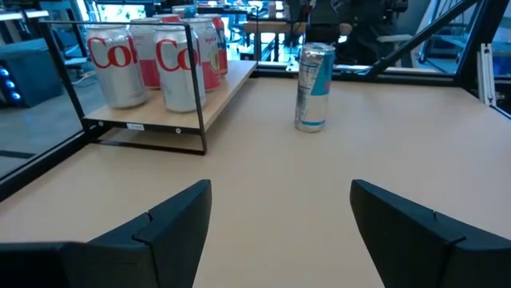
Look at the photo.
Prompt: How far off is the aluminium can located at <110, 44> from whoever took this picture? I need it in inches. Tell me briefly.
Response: Approximately 14.4 inches.

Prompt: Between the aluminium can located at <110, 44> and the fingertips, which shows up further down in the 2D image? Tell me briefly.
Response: In the 2D image, the fingertips appear further down.

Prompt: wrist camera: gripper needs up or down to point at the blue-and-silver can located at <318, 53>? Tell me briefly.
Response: Needs to go up.

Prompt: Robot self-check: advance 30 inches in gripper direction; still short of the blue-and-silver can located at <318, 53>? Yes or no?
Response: no

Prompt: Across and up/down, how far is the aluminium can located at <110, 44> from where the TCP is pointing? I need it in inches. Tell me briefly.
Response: You'd go 8.7 inches left and 2.7 inches up.

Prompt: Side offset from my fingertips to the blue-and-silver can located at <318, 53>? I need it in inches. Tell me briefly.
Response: My estimate is 3.1 inches right.

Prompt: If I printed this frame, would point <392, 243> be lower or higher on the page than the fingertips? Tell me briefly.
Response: Point <392, 243> is lower in the frame.

